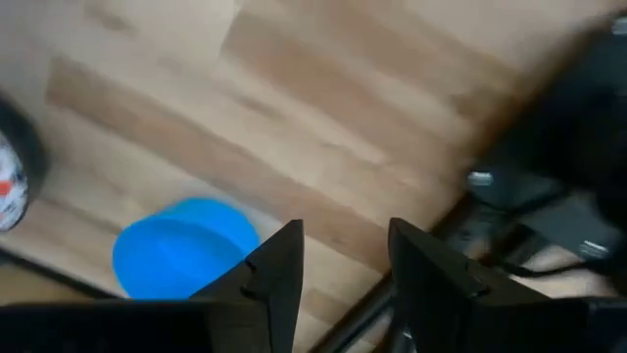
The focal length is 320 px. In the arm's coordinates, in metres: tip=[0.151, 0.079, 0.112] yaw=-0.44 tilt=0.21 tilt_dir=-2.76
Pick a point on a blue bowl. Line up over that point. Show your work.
Blue bowl: at (181, 244)
Where the gripper would land: (361, 116)
Error right in the picture ~ -0.138 m
Error up in the picture ~ -0.103 m
Picture right, in the arm's axes = (cos(yaw), sin(yaw)) = (cos(-0.44), sin(-0.44)) = (0.905, -0.426)
Picture up, in the arm's axes = (-sin(yaw), cos(yaw)) = (0.426, 0.905)
Move = error right * picture right + error up * picture up = -0.138 * (0.905, -0.426) + (-0.103) * (0.426, 0.905) = (-0.169, -0.034) m
New position = tip + move = (0.151, 0.079) + (-0.169, -0.034) = (-0.018, 0.045) m
Length of the move = sqrt((-0.169)**2 + (-0.034)**2) = 0.172 m
Lined up before the move (within 0.02 m)? 0.172 >= 0.02, so no
